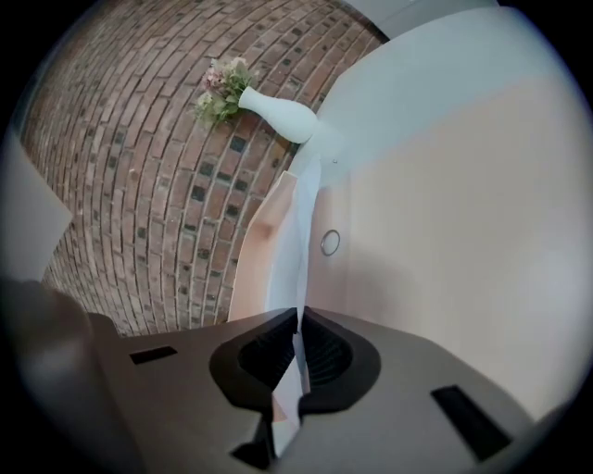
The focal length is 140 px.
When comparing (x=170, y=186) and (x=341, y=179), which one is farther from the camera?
(x=170, y=186)

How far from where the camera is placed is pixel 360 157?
0.159 metres

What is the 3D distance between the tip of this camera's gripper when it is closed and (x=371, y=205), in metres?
0.119

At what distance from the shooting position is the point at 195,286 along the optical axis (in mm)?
481

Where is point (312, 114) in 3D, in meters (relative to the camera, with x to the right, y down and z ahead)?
(0.038, -0.340, 0.307)

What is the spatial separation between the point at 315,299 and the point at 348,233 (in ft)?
0.273

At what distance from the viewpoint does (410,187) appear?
9.7 centimetres

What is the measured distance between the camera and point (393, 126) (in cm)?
12.2

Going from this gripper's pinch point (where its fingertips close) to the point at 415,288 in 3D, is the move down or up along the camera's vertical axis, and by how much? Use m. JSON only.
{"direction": "up", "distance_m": 0.021}

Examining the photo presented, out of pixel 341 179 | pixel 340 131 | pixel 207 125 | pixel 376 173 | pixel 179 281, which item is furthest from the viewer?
pixel 179 281

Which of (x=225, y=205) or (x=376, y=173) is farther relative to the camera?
(x=225, y=205)

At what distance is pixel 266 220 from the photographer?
33.1 cm

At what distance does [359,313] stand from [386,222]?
8.1 centimetres

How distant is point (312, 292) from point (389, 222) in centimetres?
11.3

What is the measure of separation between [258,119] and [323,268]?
48.0cm

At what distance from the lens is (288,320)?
91 mm

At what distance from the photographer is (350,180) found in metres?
0.165

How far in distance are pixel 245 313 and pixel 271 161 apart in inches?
17.42

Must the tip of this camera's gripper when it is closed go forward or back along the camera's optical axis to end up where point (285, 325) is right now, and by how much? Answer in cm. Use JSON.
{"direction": "back", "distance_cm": 1.9}

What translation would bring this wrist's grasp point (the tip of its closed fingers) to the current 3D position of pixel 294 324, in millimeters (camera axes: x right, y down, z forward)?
(4, 10, -10)

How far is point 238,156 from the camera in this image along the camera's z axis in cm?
38.2

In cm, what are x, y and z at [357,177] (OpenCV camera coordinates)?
(7.1, -7.6, 15.7)

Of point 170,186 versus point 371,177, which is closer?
point 371,177

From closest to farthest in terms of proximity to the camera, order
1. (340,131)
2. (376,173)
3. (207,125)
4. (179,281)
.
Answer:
1. (376,173)
2. (340,131)
3. (207,125)
4. (179,281)

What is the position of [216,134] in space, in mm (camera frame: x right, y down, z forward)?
(-248, -318, 333)

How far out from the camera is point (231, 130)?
1.125 feet

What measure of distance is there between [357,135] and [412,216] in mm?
164
